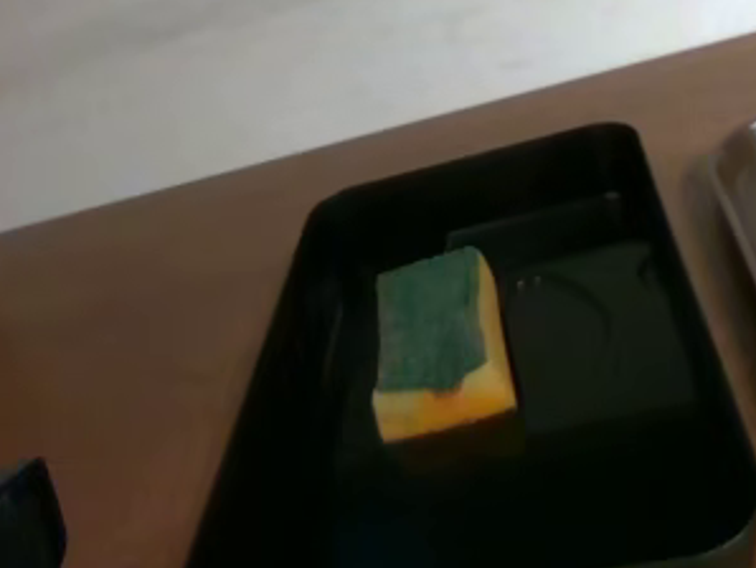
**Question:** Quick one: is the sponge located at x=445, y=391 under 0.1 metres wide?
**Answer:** yes

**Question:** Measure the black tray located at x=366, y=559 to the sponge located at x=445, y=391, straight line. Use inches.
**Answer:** 2.7 inches

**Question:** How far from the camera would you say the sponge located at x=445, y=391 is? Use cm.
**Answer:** 33.3 centimetres

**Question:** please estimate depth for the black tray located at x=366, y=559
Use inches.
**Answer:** 12.0 inches

